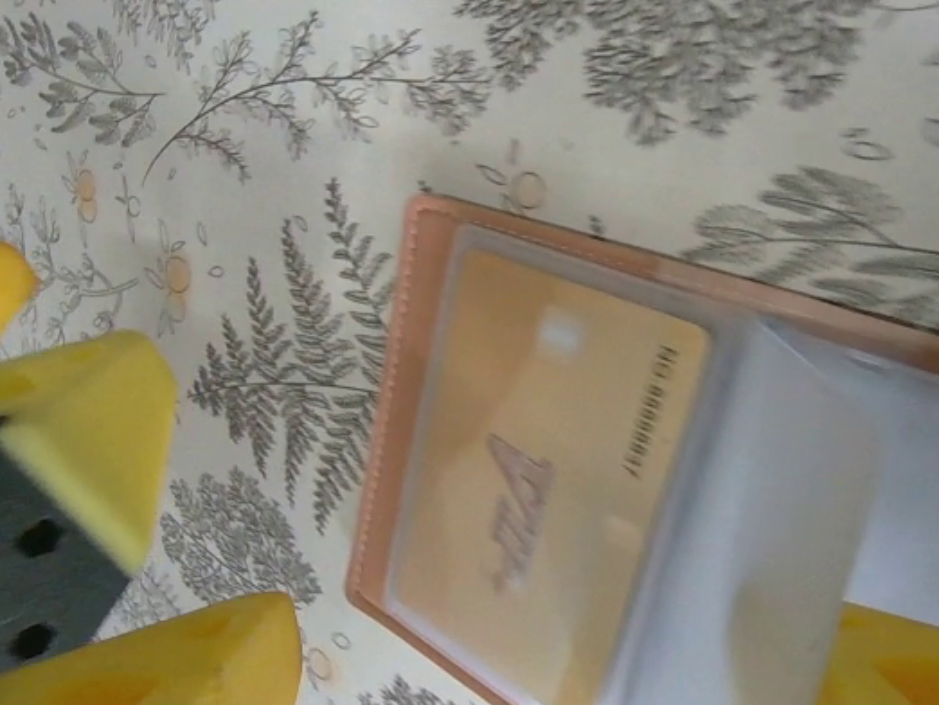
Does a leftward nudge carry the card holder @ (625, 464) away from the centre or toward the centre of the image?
toward the centre
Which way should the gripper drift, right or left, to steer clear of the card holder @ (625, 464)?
left
